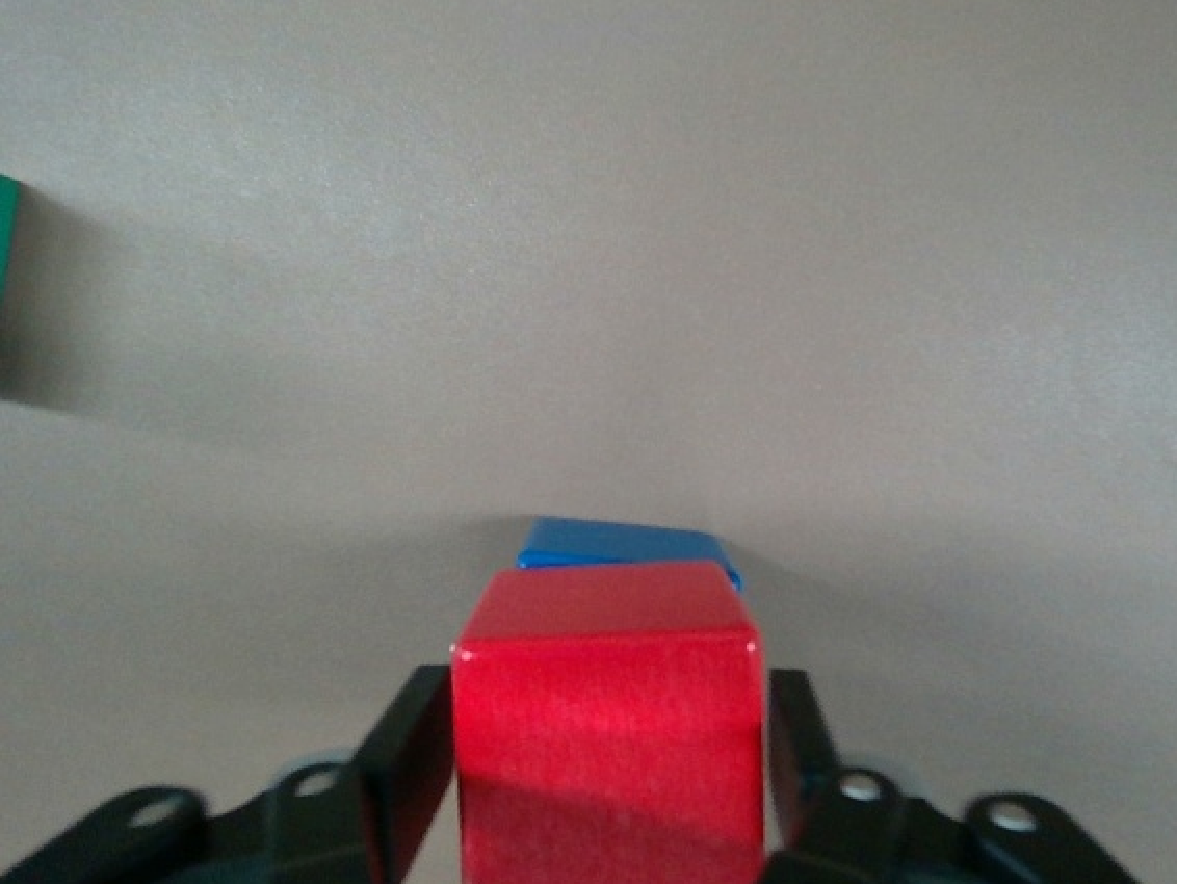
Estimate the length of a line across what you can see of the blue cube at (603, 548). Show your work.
Actual size ≈ 5.2 cm
Opposite edges: (527, 539), (731, 563)
Apparent size = √((731 - 527)² + (563 - 539)²) = 205 px
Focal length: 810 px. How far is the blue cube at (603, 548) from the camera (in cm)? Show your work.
Distance from the camera = focal length × actual size / apparent size = 810 × 5.2 / 205 = 20.5 cm
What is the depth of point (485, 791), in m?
0.13
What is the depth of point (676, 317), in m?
0.22
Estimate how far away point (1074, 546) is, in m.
0.23
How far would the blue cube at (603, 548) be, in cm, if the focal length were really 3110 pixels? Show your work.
Distance from the camera = focal length × actual size / apparent size = 3110 × 5.2 / 205 = 78.9 cm
